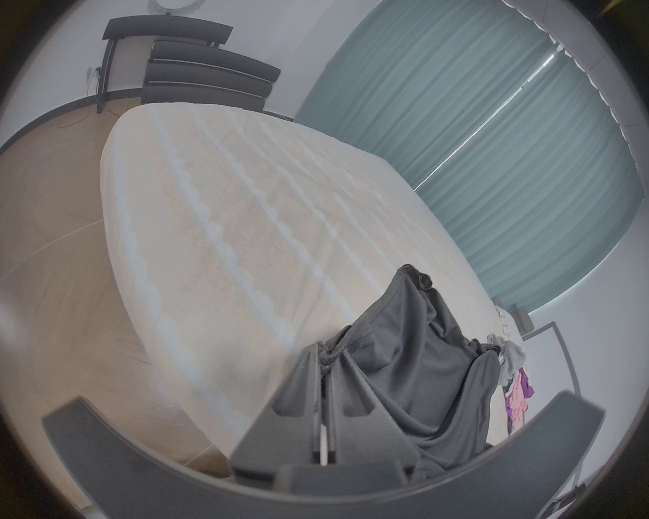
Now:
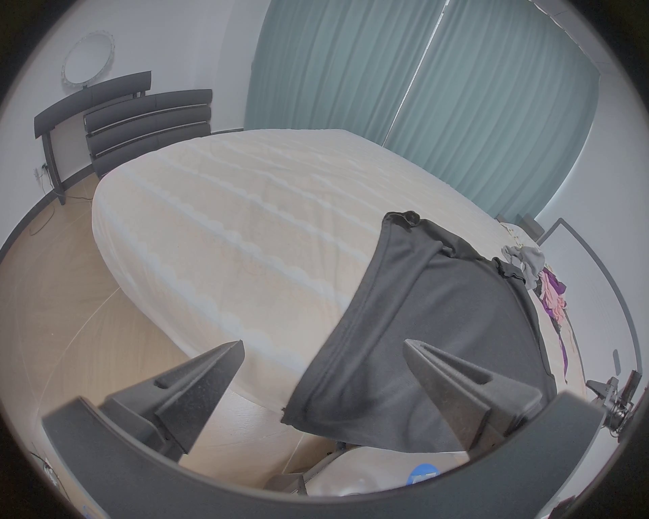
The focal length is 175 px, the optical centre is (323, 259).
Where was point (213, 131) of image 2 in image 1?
[264, 109]
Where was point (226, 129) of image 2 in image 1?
[277, 113]
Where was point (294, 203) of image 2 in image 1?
[299, 218]
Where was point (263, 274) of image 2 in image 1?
[225, 290]
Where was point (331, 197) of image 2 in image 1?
[342, 225]
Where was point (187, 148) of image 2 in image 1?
[223, 114]
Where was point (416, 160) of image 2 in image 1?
[440, 216]
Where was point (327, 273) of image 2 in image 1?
[297, 315]
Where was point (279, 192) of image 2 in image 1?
[290, 198]
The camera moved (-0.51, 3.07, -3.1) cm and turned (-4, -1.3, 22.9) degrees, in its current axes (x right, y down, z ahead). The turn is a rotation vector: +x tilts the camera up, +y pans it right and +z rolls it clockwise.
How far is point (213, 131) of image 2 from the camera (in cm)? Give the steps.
Same point in image 1: (264, 109)
Lens distortion: too large to triangulate
Estimated depth ≈ 145.8 cm
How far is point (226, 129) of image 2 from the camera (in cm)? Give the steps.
Same point in image 1: (277, 113)
Lens distortion: too large to triangulate
Estimated depth ≈ 157.4 cm
